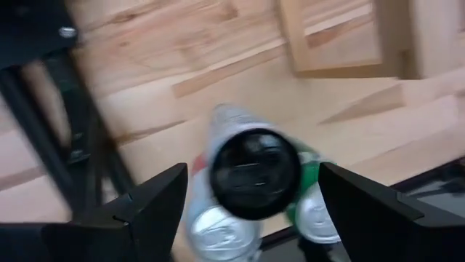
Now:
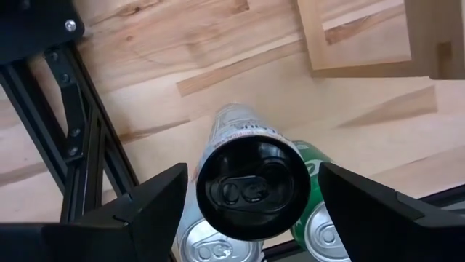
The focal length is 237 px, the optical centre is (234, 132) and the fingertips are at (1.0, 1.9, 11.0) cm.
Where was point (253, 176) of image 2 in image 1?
[256, 163]
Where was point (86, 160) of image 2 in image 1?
[88, 161]
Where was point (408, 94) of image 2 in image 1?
[380, 92]
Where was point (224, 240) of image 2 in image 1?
[228, 226]
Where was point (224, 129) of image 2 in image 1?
[227, 124]
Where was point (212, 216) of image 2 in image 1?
[222, 199]
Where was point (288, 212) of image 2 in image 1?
[286, 195]
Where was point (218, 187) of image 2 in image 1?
[225, 174]
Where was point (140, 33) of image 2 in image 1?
[135, 38]
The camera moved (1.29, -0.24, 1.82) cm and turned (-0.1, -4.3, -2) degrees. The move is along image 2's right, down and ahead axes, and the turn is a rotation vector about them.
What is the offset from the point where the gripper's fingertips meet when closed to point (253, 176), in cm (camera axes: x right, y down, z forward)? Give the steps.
In image 1: (256, 163)
Lens distortion: small
With the camera's turn undone = (256, 163) rotated by (0.1, 4.3, 2) degrees = (273, 164)
Shift in x = 273 - 253 = 20 px
Pixels from centre = 273 - 234 = 39 px
Depth = (focal length * move right - pixels from centre * move ahead) / shift = (237 * 1.29 - 39 * 1.82) / 20 = (305.73 - 70.98) / 20 = 234.75 / 20 = 11.7 cm
Right of the camera = (x - centre x) * depth / focal length = (253 - 234) * 11.7 / 237 = 0.9 cm
Down from the camera = (y - centre y) * depth / focal length = (176 - 132) * 11.7 / 237 = 2.2 cm
Offset = (right, down, depth) - fingertips = (0.9, 2.2, 11.7) - (1.0, 1.9, 11.0) = (-0.1, 0.3, 0.7) cm
Is that point where the fingertips would close? maybe
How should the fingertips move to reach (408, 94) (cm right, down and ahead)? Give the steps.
In image 1: (380, 92)
Lens distortion: small
With the camera's turn undone = (380, 92) rotated by (0.1, 4.3, 2) degrees = (407, 95)
Shift in x = 407 - 408 = -1 px, too small to triangulate
Depth: about 27.3 cm
Right of the camera: about 20.5 cm
Down from the camera: about -4.4 cm
Offset = (right, down, depth) - fingertips = (20.5, -4.4, 27.3) - (1.0, 1.9, 11.0) = (19.5, -6.3, 16.3) cm
Is that point where the fingertips would close? no
